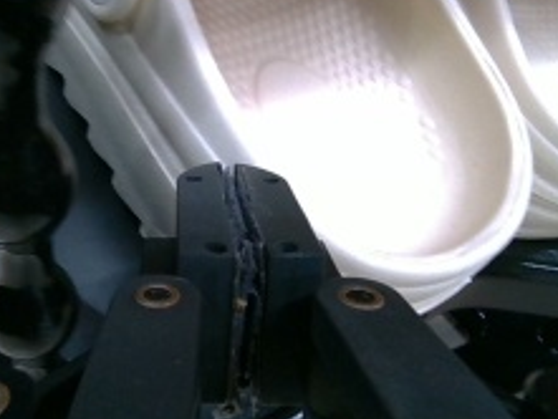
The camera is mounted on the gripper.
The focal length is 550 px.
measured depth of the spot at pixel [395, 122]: 0.167 meters.
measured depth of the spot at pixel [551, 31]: 0.205 meters.
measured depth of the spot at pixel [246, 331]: 0.082 meters.
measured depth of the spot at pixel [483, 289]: 0.186 meters.
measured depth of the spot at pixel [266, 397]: 0.083 meters.
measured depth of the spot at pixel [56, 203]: 0.074 meters.
